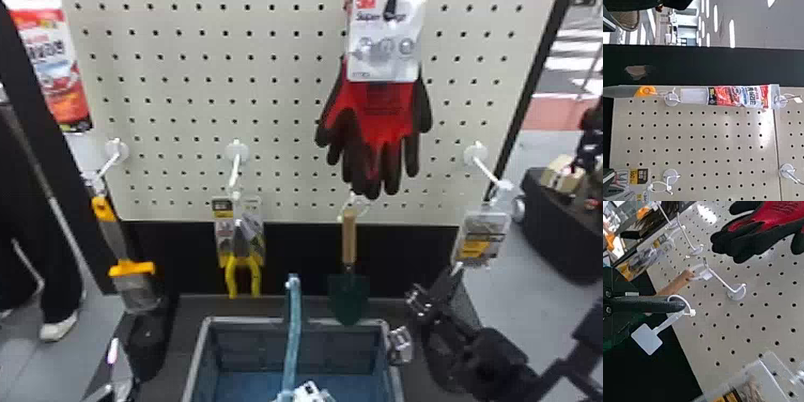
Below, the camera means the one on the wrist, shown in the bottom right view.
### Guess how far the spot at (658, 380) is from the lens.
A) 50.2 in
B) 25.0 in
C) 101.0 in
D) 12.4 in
D

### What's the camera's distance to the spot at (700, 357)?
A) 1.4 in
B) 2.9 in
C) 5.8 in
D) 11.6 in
D

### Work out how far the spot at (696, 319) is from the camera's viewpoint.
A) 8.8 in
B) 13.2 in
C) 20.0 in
B

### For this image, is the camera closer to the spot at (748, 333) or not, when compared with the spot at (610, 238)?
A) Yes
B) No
A

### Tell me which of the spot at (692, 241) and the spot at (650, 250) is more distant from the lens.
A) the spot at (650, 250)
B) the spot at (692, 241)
B

